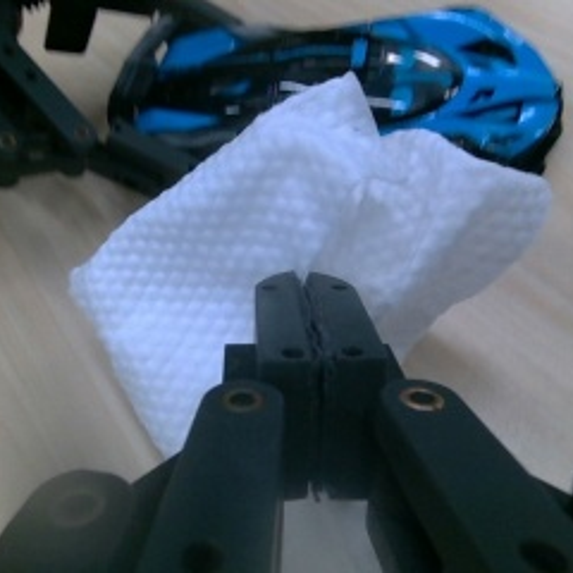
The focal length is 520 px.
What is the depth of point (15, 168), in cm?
15.3
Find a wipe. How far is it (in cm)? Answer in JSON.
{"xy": [175, 270], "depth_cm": 10.7}
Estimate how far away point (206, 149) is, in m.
0.172
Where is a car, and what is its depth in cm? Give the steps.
Position in the image: (457, 77)
Edges: (113, 92), (559, 89)
Span in pixels = √((559 − 113)² + (92 − 89)²) = 446 px
Actual span ≈ 15.0 cm
Distance from the camera = focal length × actual span / span in pixels = 520 × 15.0 / 446 = 17.5 cm
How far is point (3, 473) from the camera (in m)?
0.160
